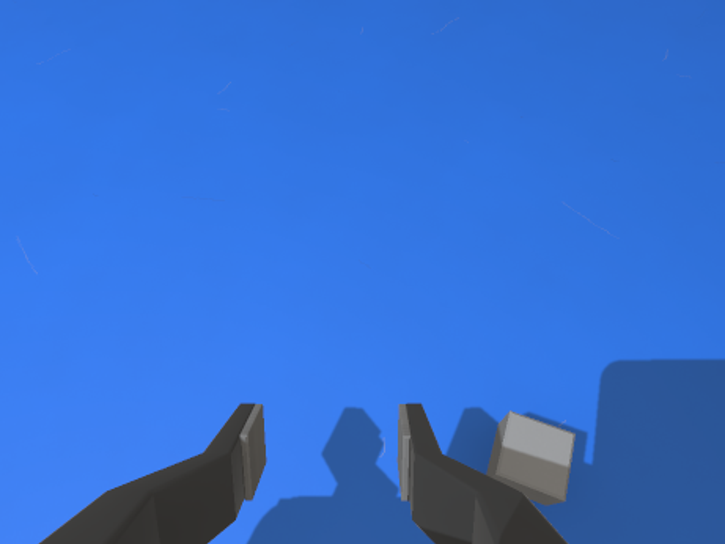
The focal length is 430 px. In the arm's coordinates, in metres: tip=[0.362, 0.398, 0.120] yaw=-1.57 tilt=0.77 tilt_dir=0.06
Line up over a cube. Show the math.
Cube: pixel (532, 458)
Spot straight below the gripper: (344, 454)
Gap right in the picture: about 0.057 m
Gap up in the picture: about -0.004 m
Picture right, in the arm's axes = (cos(yaw), sin(yaw)) = (cos(-1.57), sin(-1.57)) = (0.001, -1.000)
Picture up, in the arm's axes = (-sin(yaw), cos(yaw)) = (1.000, 0.001)
Move = gap right * picture right + gap up * picture up = 0.057 * (0.001, -1.000) + (-0.004) * (1.000, 0.001) = (-0.004, -0.057) m
New position = tip + move = (0.362, 0.398) + (-0.004, -0.057) = (0.358, 0.341) m
Distance to move = sqrt((-0.004)^2 + (-0.057)^2) = 0.057 m
Lined up to begin with (within 0.02 m)? 0.057 >= 0.02, so no
